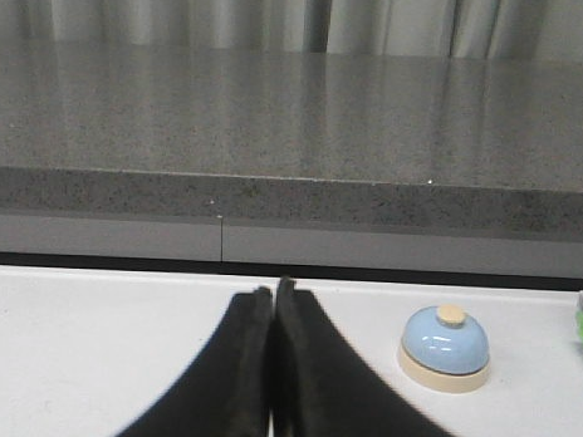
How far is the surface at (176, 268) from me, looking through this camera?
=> 22 in
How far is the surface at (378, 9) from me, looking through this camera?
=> 42 in
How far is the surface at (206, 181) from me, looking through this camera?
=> 20 in
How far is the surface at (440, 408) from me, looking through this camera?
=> 16 in
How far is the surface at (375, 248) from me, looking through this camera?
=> 22 in
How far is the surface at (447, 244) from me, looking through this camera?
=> 22 in
